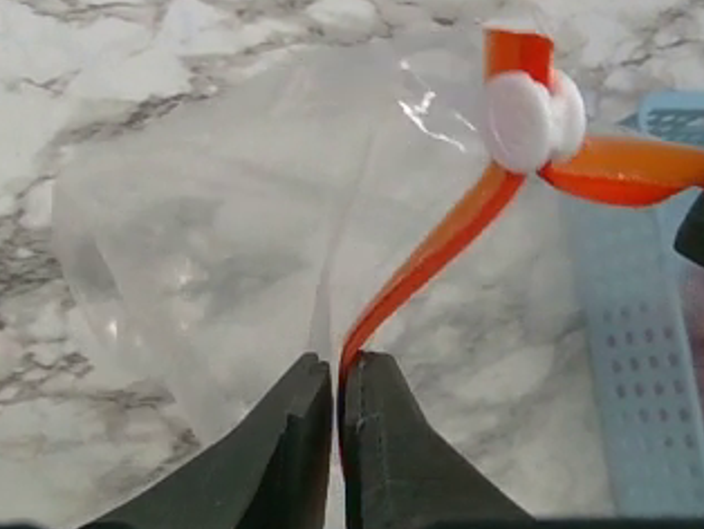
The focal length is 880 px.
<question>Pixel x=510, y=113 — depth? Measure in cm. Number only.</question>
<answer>14.4</answer>
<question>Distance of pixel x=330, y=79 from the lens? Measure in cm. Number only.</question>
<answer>48.4</answer>
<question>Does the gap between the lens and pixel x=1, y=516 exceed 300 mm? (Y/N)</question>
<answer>Y</answer>
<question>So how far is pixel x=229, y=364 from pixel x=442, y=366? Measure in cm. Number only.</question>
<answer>12.3</answer>
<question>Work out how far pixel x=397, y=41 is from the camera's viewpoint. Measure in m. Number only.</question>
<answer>0.509</answer>
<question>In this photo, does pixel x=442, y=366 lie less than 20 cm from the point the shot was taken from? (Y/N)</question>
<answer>N</answer>
